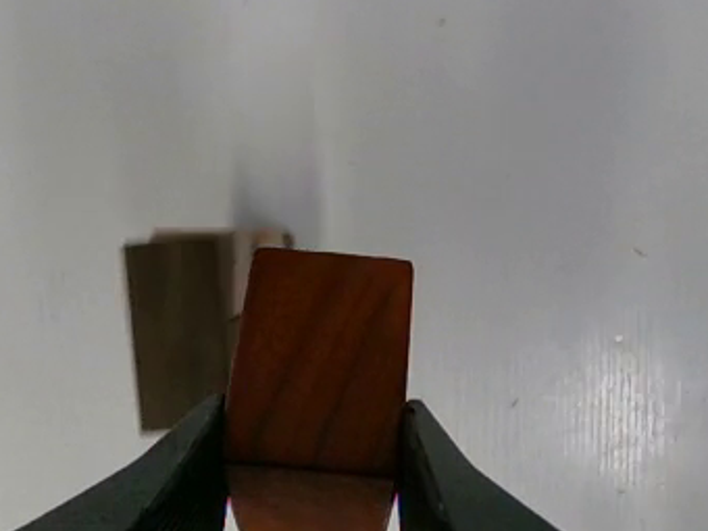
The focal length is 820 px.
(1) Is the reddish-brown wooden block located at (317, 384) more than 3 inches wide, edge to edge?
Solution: Nope
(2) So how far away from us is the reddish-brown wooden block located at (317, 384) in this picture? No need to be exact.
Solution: Estimated at 5 inches.
